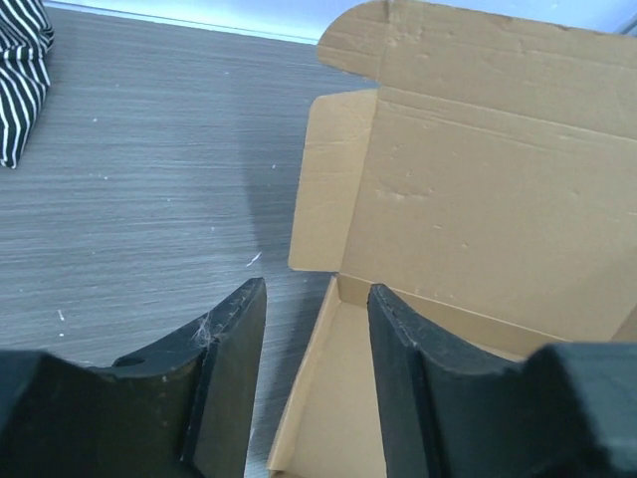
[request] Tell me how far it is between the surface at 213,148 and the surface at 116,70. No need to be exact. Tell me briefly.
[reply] Around 6 inches, point to point.
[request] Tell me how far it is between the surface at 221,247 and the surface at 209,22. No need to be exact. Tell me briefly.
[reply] Around 13 inches, point to point.
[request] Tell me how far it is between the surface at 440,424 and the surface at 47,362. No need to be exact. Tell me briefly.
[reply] Around 2 inches, point to point.
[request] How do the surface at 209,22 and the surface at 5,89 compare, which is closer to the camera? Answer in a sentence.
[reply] The surface at 5,89 is closest.
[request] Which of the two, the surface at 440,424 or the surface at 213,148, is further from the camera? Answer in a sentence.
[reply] I'd go with the surface at 213,148.
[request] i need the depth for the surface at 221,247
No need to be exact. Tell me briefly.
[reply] Maybe 17 inches.
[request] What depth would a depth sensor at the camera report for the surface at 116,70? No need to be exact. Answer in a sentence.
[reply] I'd estimate 18 inches.
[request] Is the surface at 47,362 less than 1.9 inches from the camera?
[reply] Yes
